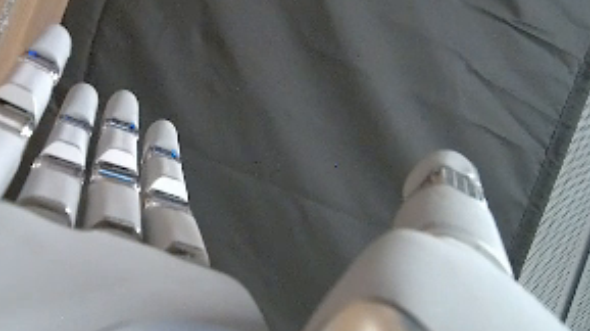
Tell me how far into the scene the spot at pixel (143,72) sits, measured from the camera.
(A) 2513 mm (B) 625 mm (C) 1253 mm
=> (B)
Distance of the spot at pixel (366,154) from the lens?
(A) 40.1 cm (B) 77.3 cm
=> (B)
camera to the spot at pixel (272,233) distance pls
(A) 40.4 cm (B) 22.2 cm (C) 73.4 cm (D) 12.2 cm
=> (C)
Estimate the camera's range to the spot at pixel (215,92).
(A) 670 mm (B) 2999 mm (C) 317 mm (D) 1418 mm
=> (A)
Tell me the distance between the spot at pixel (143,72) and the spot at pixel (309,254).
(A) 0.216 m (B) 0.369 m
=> (B)
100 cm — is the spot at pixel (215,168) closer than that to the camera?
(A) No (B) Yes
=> (B)
